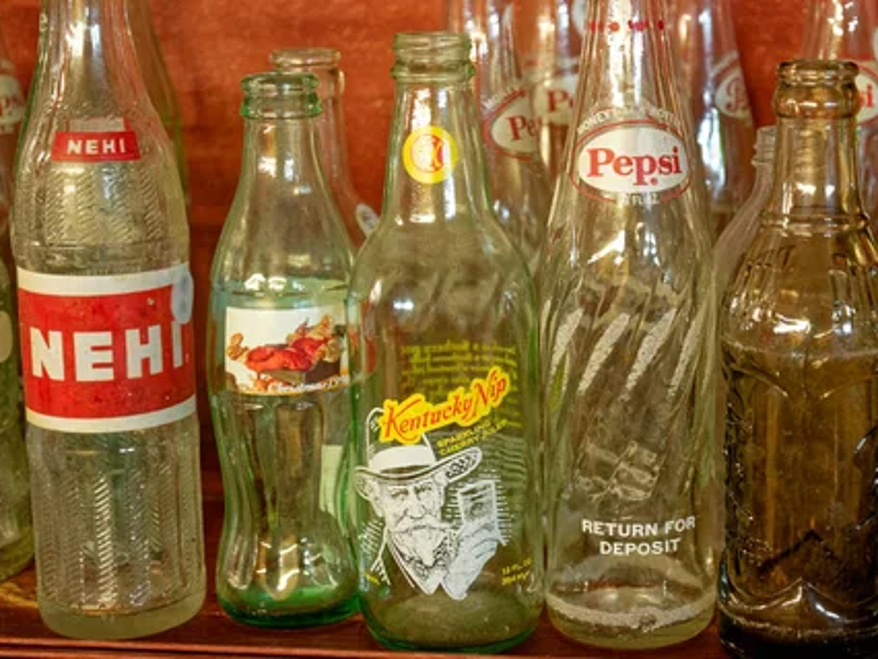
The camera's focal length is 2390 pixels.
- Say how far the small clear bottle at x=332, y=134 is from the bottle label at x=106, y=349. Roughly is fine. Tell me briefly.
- Approximately 7 in.
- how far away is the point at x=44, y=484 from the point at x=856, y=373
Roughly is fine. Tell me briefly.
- approx 12 in
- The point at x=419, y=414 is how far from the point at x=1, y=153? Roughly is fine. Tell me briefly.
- Around 11 in, point to point.
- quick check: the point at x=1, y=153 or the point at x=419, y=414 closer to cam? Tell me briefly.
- The point at x=419, y=414 is the nearer one.
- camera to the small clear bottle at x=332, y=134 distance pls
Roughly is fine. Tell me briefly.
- 39 in from the camera.
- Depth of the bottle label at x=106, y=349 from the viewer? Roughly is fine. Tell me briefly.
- Roughly 34 in.
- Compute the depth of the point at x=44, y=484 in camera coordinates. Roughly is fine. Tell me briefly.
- Roughly 35 in from the viewpoint.
